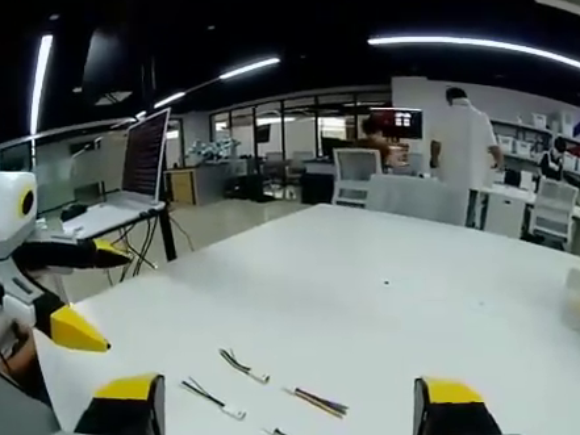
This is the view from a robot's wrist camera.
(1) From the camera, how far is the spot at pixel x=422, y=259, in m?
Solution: 0.640 m
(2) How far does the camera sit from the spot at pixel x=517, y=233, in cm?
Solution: 218.8 cm
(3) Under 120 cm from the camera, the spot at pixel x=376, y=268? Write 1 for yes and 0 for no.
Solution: 1
